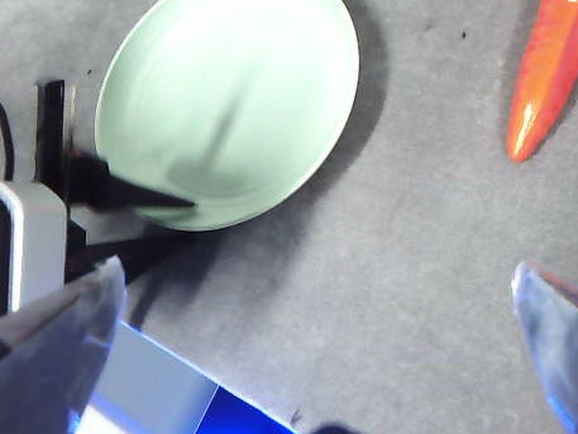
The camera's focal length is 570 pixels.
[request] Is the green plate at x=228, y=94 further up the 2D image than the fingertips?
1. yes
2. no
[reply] 1
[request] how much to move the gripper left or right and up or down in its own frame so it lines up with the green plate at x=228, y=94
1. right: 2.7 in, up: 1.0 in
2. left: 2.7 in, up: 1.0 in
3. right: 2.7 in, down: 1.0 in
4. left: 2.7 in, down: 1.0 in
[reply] 4
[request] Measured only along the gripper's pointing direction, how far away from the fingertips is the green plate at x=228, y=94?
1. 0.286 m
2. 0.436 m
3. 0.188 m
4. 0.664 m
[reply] 1
